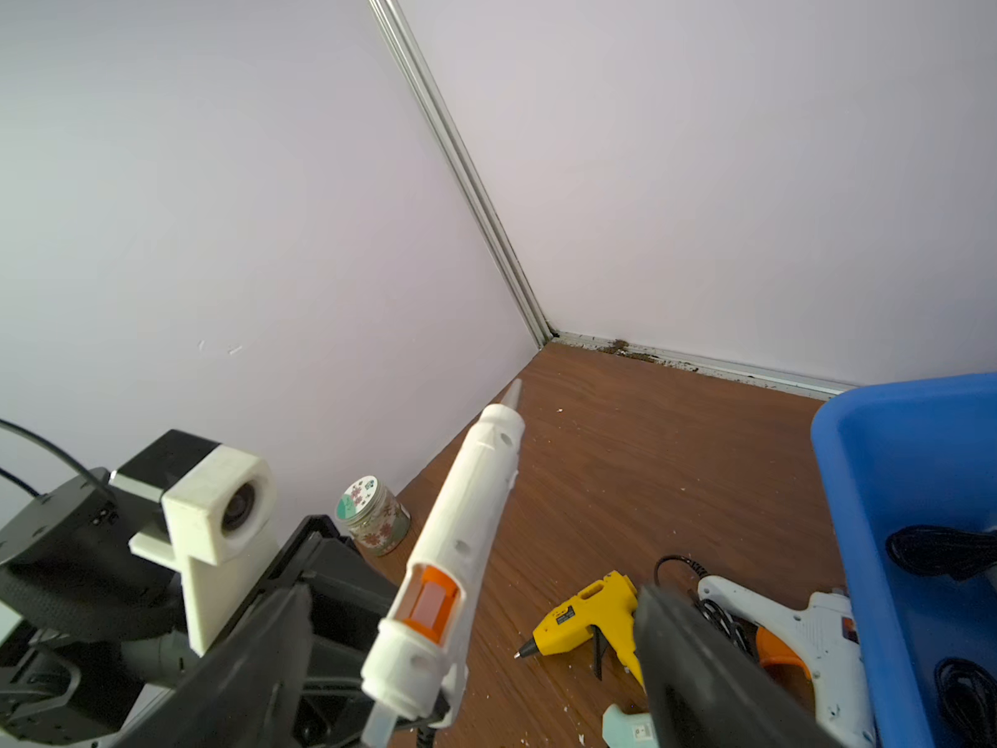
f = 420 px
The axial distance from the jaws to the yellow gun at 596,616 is 20.2 centimetres.
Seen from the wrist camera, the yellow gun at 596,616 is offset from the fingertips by 13.3 centimetres right.
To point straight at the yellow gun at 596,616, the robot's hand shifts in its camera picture down.
